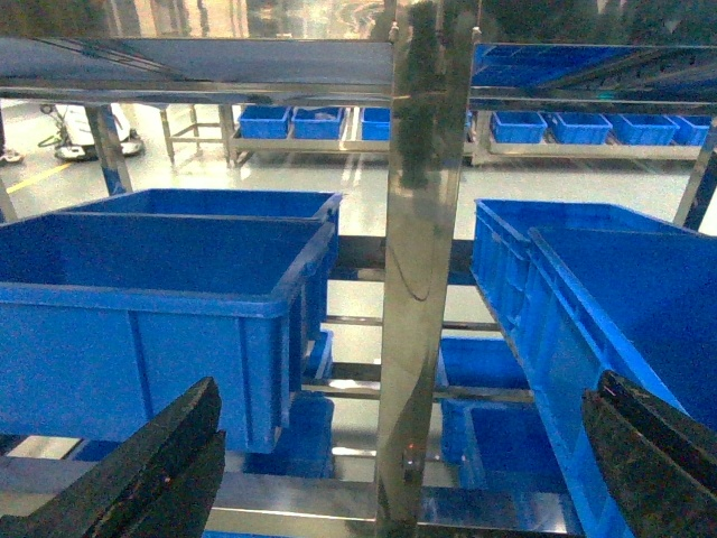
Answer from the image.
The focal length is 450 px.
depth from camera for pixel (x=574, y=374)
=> 43.1 cm
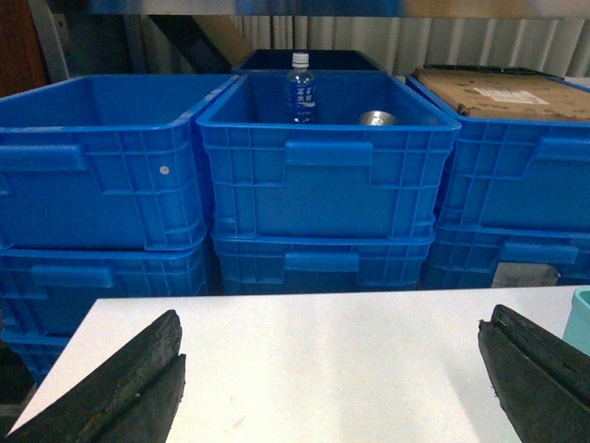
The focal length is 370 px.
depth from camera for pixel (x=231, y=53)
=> 128.4 cm
